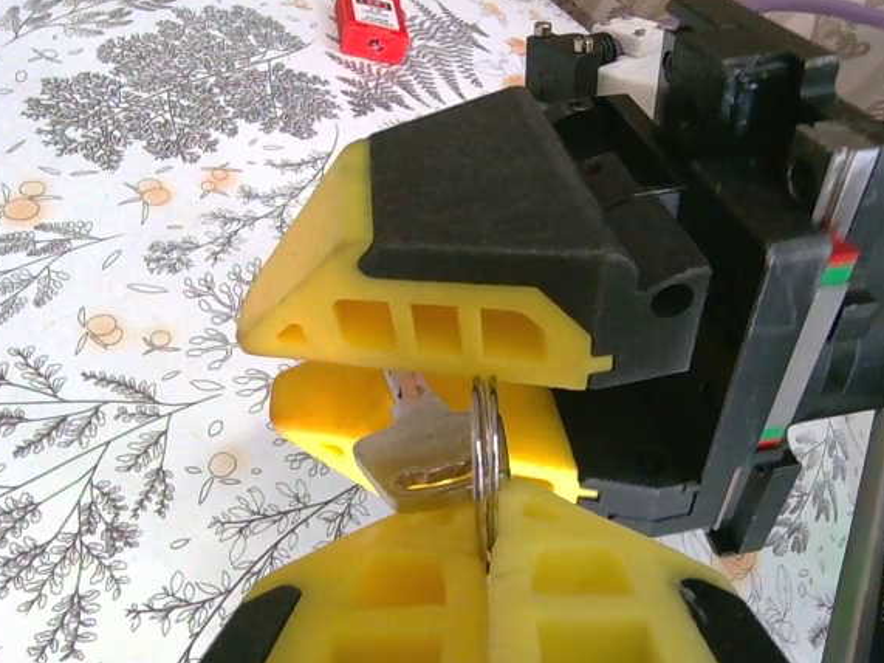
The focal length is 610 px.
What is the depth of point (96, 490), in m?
0.192
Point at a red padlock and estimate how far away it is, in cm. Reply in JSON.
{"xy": [369, 13], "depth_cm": 36.3}
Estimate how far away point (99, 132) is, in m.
0.266
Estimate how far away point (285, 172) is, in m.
0.295
